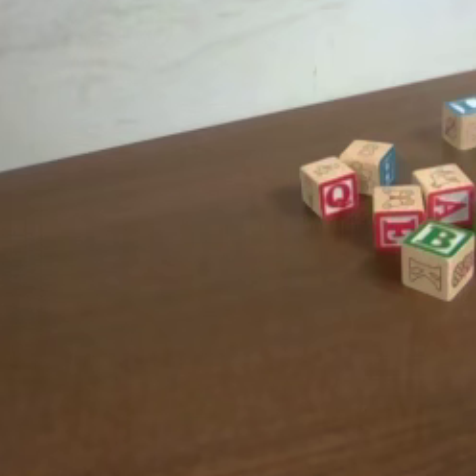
Question: Looking at the gripper camera image, is the pale block at x=438, y=248 wider than 9 cm?
a: Yes
b: No
Answer: b: No

Question: Move the pale block at x=438, y=248, not the camera: which way, horizontally, gets it centred in the image?
a: left
b: right
Answer: a: left

